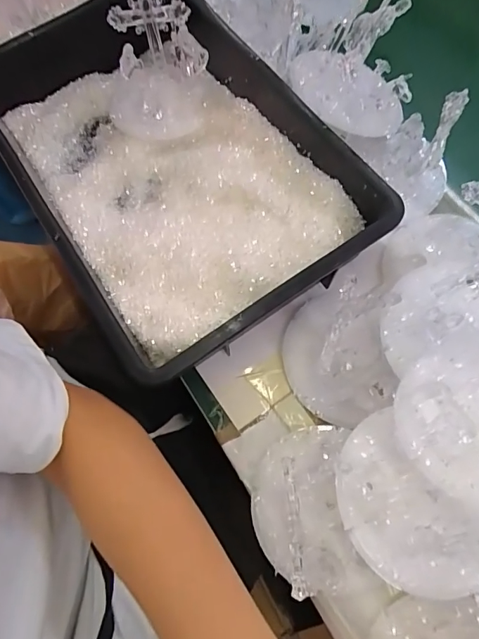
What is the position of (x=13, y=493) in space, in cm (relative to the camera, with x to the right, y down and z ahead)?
(-17.0, 13.0, 32.8)

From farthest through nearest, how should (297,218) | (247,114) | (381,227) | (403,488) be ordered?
(247,114), (297,218), (381,227), (403,488)

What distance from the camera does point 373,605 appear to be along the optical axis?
14.71 inches

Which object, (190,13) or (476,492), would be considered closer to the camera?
(476,492)

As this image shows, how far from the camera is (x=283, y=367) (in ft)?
1.406

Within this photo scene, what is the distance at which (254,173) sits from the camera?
44.0cm

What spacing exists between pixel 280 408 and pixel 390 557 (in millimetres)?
144

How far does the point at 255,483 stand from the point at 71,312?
1.468 ft

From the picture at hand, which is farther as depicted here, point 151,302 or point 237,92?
point 237,92

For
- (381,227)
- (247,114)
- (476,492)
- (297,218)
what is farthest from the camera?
(247,114)

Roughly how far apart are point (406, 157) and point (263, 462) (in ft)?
1.019

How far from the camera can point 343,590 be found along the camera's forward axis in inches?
14.42

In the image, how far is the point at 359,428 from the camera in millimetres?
360

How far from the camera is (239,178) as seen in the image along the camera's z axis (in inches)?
17.28

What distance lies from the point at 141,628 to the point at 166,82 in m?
0.577

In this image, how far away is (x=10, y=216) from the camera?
4.353ft

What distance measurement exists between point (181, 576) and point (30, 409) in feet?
0.470

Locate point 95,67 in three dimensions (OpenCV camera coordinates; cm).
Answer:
(-17.7, -30.9, 51.0)

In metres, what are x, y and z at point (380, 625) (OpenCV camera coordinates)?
(0.111, 0.241, 0.363)

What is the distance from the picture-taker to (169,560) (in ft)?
0.907

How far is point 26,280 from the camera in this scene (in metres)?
0.580

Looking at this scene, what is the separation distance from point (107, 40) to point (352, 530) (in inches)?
21.30

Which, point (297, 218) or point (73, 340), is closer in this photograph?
point (297, 218)
